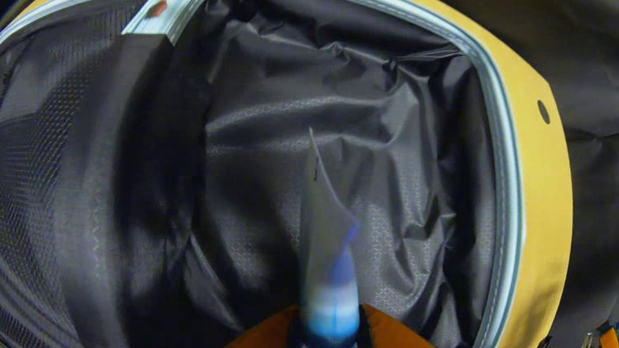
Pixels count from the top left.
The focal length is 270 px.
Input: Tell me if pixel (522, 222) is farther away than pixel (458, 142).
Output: No
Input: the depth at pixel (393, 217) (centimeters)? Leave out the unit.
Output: 17.3
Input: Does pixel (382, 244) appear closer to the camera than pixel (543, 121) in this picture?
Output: Yes
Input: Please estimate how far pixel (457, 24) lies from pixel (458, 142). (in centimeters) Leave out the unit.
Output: 11.2
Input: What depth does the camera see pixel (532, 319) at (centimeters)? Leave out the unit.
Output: 25.0
